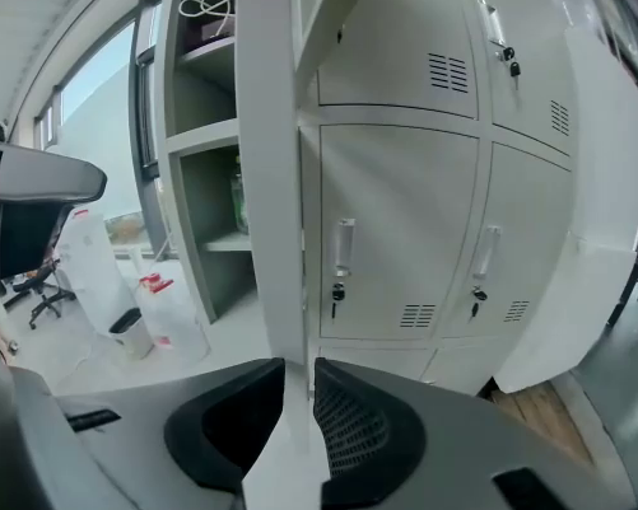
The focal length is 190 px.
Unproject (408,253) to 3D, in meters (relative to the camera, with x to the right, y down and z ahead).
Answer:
(0.156, -0.003, 0.324)

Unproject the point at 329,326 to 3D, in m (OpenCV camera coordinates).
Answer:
(0.023, 0.153, 0.399)

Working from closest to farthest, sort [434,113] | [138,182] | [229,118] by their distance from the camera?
[434,113], [229,118], [138,182]

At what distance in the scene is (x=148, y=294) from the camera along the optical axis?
2.253 feet

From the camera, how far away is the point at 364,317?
38.2 centimetres

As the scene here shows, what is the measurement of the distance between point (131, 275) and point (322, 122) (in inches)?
60.92

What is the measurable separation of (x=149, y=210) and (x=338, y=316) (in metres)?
1.500

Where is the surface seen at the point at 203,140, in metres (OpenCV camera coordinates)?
(-0.196, -0.201, 0.272)

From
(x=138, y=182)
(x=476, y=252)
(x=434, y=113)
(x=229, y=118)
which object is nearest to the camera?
(x=434, y=113)

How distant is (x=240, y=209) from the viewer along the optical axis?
0.439m

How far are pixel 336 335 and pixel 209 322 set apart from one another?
34.5 centimetres

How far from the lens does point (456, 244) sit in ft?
1.017

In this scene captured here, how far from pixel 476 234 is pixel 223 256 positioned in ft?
1.993

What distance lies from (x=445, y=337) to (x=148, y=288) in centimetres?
112.1

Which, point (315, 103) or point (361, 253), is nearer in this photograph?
point (315, 103)

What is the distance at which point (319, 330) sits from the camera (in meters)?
0.405

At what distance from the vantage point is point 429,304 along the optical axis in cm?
35.9

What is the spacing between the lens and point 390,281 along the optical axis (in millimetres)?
348

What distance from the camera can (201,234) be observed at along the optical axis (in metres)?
0.408

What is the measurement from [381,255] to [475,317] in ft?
0.923

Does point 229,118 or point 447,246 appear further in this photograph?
point 229,118

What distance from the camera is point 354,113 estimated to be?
249 millimetres

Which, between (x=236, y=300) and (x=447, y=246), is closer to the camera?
(x=447, y=246)
